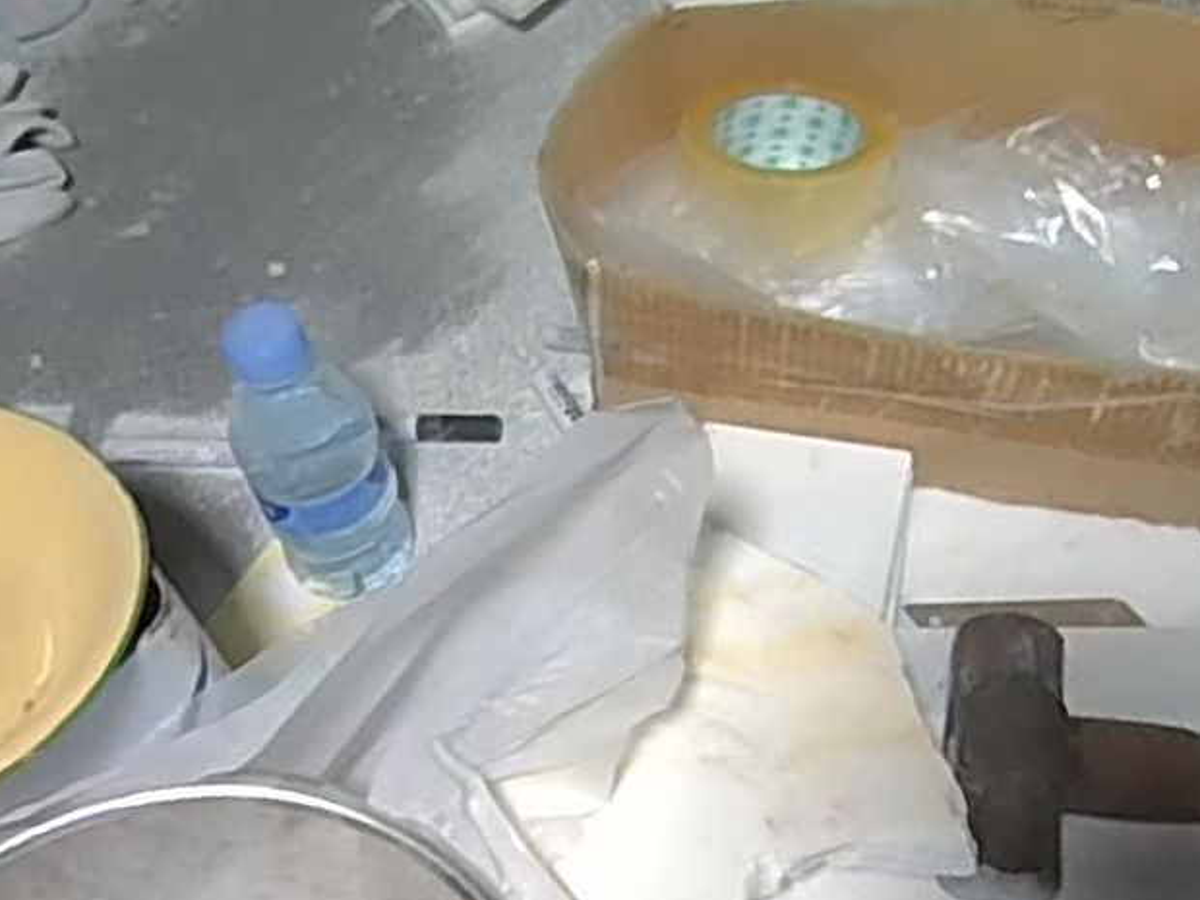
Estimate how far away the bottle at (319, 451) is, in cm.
60.4
